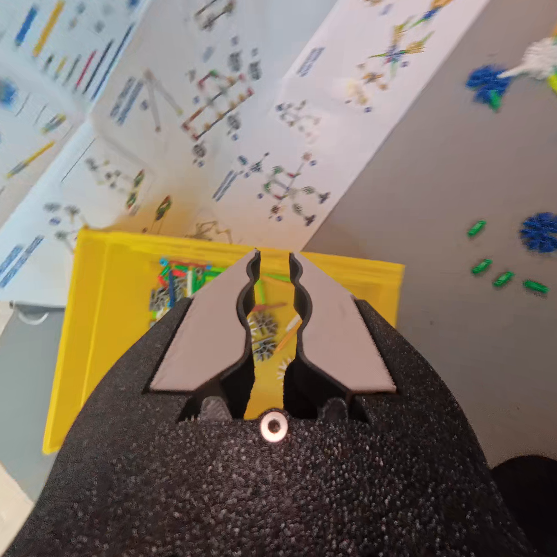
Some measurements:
**which is deeper the spot at (x=413, y=371) or the spot at (x=176, y=134)
Reply in plain English.**
The spot at (x=176, y=134) is further.

**Along the viewing direction, how far away is the spot at (x=55, y=250), in inches? Reply in plain English.**
8.5 in.

**between the spot at (x=466, y=60) and the spot at (x=223, y=300) which is further from camera
Reply in plain English.**
The spot at (x=466, y=60) is further away.

**Looking at this photo, what's the depth of the spot at (x=241, y=157), in inches? Reply in plain English.**
Estimated at 11.7 in.

**how far away is the spot at (x=269, y=385) from the camera in this shot
Answer in inches. Reply in plain English.**
The depth is 10.7 in.

**What distance is there between the spot at (x=466, y=60) and the spot at (x=413, y=371), in inches? Reply in plain English.**
That's roughly 13.9 in.

**Between the spot at (x=241, y=157) and the spot at (x=269, y=385), how far is it, in inches? Reply in plain English.**
Straight line: 11.1 in.

**What is the Euclidean distance between the spot at (x=55, y=250) and the spot at (x=223, y=300), in inches? Reply in plain English.**
Roughly 8.8 in.

